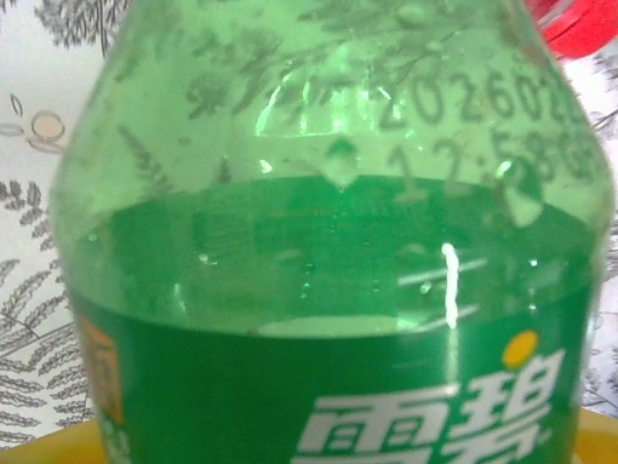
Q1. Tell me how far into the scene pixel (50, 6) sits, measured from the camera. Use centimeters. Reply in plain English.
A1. The camera is separated from pixel (50, 6) by 12.3 cm.

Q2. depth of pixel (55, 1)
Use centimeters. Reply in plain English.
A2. Along the camera's viewing axis, pixel (55, 1) is 12.3 cm out.

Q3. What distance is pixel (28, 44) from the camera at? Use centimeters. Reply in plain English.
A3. Seen from the camera, pixel (28, 44) lies at a depth of 12.3 cm.

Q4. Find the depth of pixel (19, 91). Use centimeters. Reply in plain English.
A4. From the look of it, pixel (19, 91) is 12.4 cm from the camera.

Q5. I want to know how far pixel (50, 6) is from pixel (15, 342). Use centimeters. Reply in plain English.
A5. The Euclidean distance from pixel (50, 6) to pixel (15, 342) measures 8.9 cm.

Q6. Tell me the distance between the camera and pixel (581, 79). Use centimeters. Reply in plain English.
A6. Pixel (581, 79) lies at roughly 15.8 cm from the camera.

